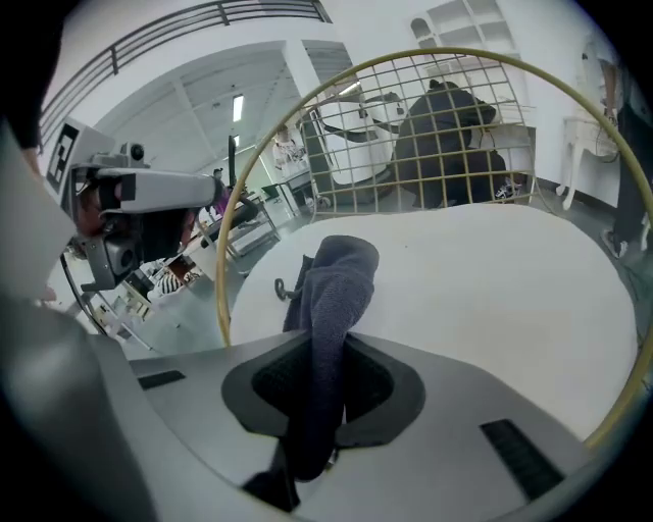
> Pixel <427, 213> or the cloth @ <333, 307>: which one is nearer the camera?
cloth @ <333, 307>
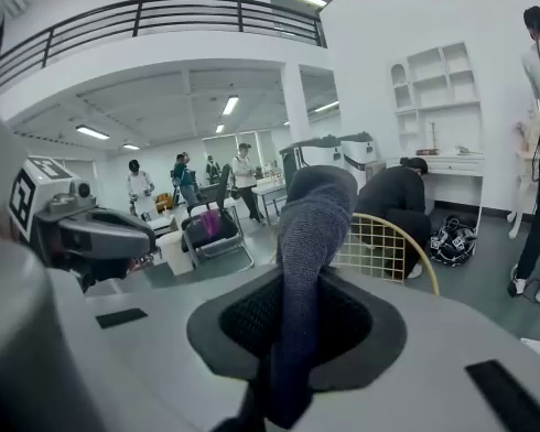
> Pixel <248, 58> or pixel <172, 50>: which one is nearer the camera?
pixel <172, 50>
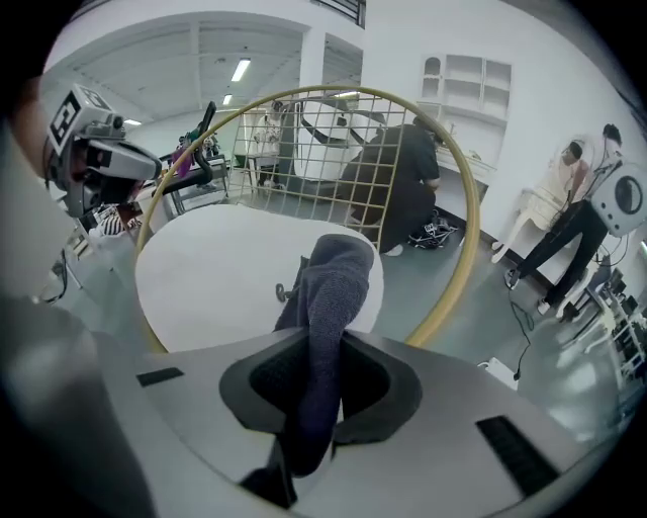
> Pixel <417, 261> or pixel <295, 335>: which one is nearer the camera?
pixel <295, 335>
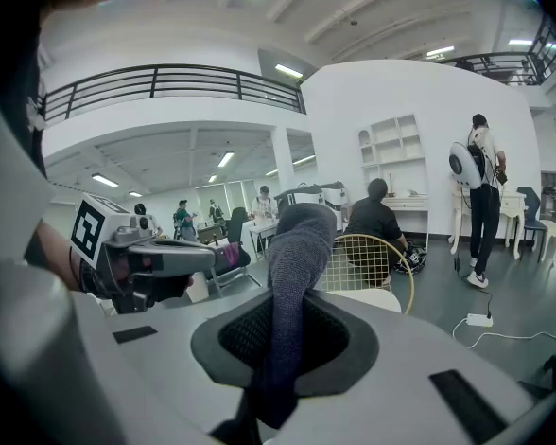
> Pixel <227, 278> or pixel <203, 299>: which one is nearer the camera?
pixel <203, 299>
